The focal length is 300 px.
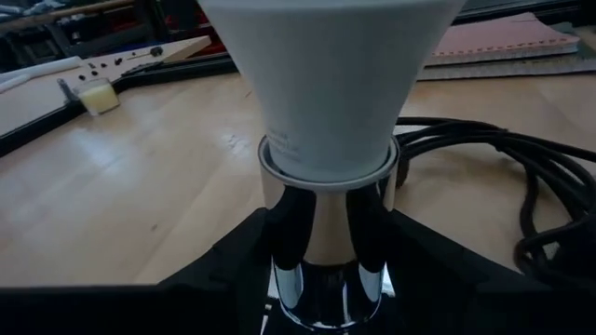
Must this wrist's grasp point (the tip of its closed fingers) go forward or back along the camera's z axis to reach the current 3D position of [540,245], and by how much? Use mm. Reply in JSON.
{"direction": "forward", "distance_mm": 19}

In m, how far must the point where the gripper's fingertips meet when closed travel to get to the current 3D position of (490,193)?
0.12

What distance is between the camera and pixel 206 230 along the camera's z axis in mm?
189

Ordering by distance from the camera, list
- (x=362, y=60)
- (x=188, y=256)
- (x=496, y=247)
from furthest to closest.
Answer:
(x=188, y=256) > (x=496, y=247) > (x=362, y=60)

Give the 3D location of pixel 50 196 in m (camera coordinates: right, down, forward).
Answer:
(-0.222, 0.023, 0.265)

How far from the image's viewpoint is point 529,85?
26.8 centimetres

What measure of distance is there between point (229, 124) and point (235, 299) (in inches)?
10.87

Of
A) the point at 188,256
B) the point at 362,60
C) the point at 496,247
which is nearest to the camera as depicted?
the point at 362,60

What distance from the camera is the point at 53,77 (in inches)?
32.67

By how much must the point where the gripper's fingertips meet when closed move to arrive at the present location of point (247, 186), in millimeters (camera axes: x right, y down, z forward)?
(-49, -7, 111)

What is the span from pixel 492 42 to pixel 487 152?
17.4 centimetres

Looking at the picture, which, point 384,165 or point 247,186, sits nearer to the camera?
point 384,165

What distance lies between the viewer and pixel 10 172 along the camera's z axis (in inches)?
13.05

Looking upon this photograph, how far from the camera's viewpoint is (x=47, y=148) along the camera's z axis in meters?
0.37

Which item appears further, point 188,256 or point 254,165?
point 254,165

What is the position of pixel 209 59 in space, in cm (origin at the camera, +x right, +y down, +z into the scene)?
(-16.0, -19.8, 53.2)

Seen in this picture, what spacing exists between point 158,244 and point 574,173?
0.23 meters

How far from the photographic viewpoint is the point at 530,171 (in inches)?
6.67

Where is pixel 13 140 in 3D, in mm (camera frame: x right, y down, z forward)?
(-381, -41, 397)

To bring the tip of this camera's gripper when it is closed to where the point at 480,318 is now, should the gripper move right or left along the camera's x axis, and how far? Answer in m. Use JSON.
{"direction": "right", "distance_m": 0.023}

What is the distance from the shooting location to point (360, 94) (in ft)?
0.19

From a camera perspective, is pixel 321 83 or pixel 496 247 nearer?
pixel 321 83

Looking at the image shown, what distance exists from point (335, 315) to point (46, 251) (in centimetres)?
21.1

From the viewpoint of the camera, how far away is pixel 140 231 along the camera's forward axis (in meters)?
0.20

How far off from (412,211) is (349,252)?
0.10 meters

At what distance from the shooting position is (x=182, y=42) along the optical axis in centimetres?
87.5

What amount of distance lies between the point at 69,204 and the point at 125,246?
10.0cm
